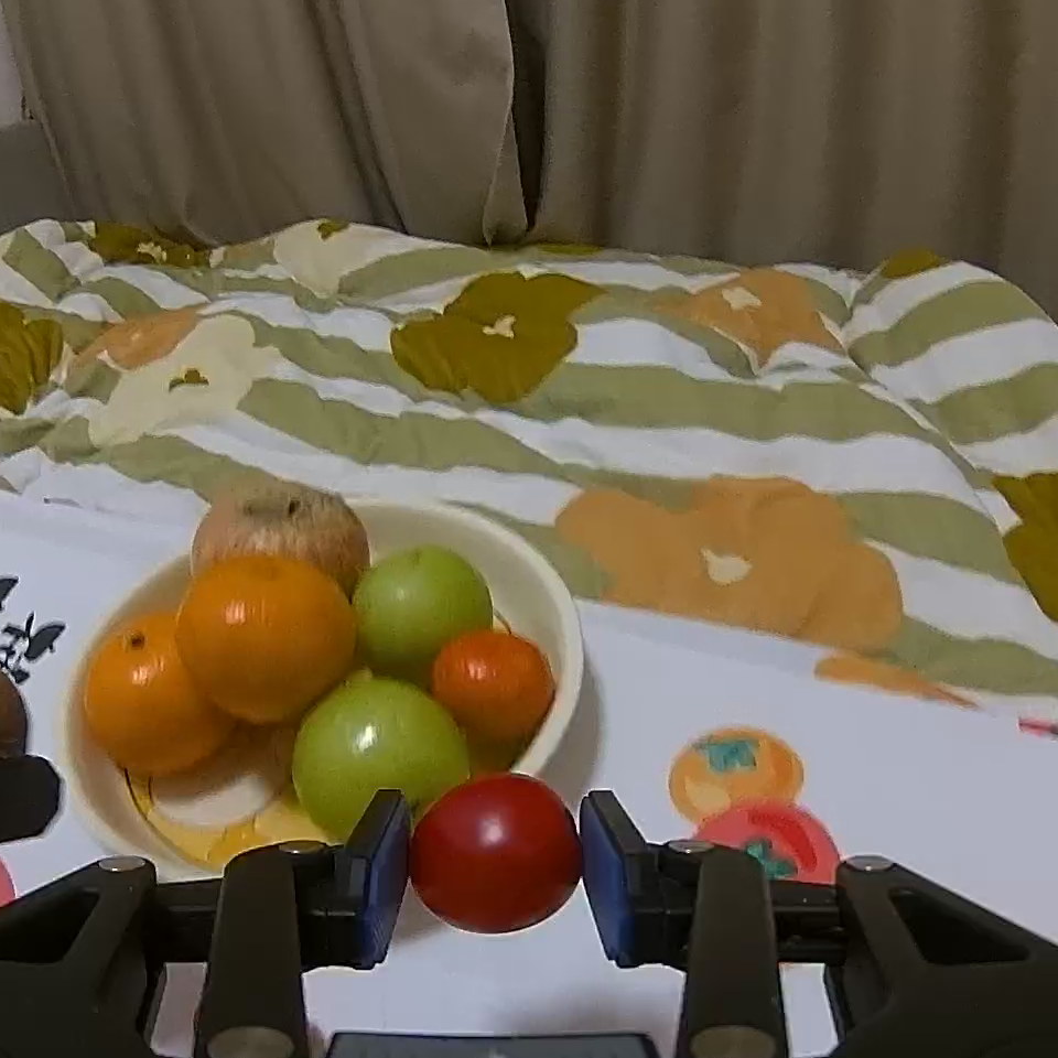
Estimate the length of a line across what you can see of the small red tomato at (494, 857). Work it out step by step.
Physical size ≈ 2.7 cm
Edges: (469, 782), (518, 929)
Apparent size = √((518 - 469)² + (929 - 782)²) = 155 px
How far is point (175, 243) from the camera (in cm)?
148.9
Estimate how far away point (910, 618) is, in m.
0.552
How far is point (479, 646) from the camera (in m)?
0.268
